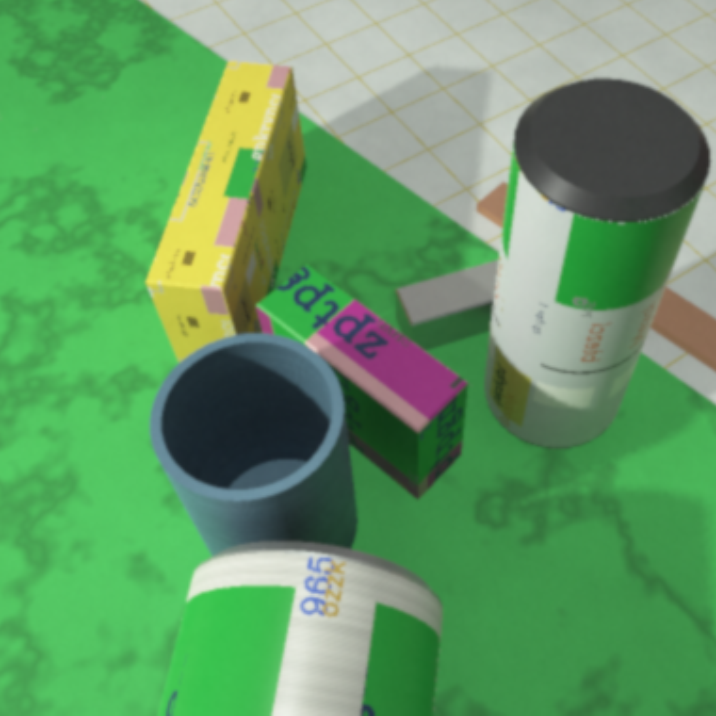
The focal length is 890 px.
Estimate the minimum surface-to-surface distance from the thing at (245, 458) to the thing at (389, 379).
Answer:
1.1 centimetres
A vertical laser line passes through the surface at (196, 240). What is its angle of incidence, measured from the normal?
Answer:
0 degrees
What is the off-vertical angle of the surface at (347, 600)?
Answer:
71 degrees
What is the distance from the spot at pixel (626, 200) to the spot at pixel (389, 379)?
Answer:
10.1 centimetres
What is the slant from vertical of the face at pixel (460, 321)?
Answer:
1 degree
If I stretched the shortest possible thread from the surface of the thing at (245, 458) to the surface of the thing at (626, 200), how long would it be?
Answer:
6.0 centimetres
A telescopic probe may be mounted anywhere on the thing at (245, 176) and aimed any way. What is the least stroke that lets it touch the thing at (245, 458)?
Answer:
3.5 centimetres
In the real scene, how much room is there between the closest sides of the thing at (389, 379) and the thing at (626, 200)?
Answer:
1.8 centimetres
